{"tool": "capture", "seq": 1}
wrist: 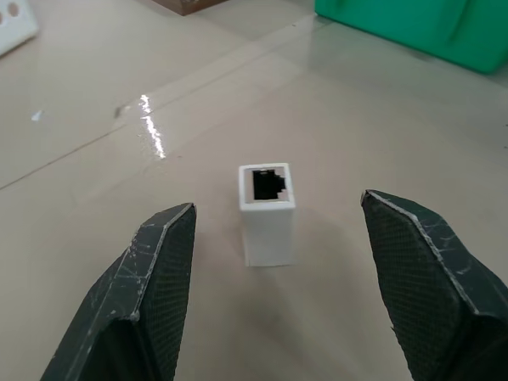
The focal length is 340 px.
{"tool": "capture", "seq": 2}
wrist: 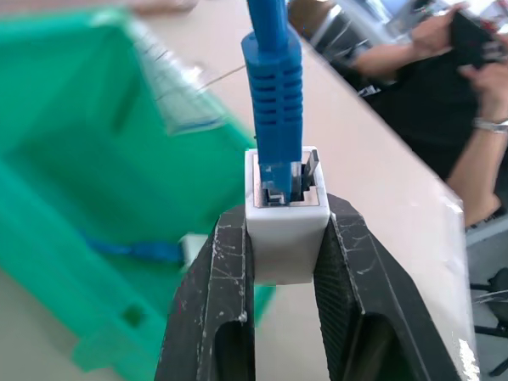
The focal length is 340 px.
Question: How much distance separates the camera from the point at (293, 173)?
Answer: around 0.075 meters

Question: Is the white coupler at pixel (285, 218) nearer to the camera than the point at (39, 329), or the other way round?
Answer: the white coupler at pixel (285, 218)

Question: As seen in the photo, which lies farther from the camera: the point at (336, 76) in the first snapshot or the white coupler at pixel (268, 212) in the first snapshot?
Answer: the point at (336, 76) in the first snapshot

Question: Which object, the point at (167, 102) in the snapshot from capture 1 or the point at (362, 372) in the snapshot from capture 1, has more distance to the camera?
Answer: the point at (167, 102) in the snapshot from capture 1

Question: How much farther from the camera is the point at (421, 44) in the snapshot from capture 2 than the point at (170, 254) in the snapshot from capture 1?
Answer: 0.750 meters

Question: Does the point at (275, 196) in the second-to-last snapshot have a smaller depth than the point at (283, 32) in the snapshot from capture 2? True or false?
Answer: false

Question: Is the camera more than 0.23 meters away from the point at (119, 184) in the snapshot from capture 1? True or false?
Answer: false

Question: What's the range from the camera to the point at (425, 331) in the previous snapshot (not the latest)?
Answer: around 0.068 meters

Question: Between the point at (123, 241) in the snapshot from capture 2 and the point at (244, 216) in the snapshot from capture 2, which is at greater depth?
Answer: the point at (123, 241) in the snapshot from capture 2

